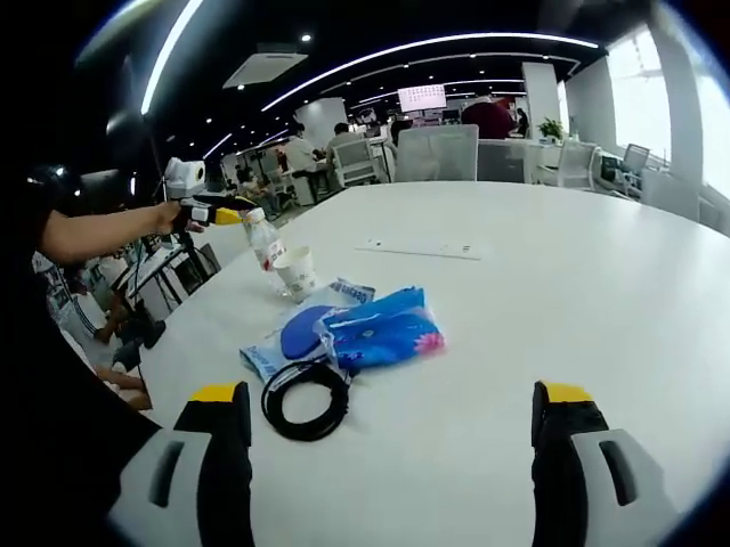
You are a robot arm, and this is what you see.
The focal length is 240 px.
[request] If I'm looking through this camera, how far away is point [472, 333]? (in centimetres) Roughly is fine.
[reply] 30
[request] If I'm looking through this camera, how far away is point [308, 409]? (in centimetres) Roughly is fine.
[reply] 25
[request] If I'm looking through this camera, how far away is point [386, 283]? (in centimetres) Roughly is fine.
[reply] 44
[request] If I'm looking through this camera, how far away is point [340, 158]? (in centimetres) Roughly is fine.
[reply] 270
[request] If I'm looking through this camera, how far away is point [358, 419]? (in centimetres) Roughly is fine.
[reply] 23
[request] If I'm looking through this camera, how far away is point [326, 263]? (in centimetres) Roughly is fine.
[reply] 54
